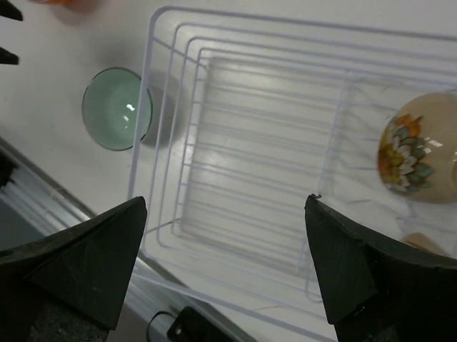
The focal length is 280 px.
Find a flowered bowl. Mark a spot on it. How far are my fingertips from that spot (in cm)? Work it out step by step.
Where the fingertips would meet: pixel (224, 204), depth ≈ 14.9 cm
Flowered bowl: pixel (420, 159), depth ≈ 24.7 cm
Forward = object depth − fingertip depth = 24.7 − 14.9 = 9.8 cm
Right of the fingertips ≈ 17.1 cm
Down from the fingertips ≈ -2.8 cm
Total distance = √(forward² + right² + down²) = √(9.8² + 17.1² + (-2.8)²) = 19.9 cm
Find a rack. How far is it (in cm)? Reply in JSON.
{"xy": [235, 149], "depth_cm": 40.3}
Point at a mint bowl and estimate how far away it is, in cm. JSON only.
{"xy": [116, 108], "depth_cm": 44.0}
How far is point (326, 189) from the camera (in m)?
0.376
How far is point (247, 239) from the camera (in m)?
0.415
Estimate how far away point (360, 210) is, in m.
0.368
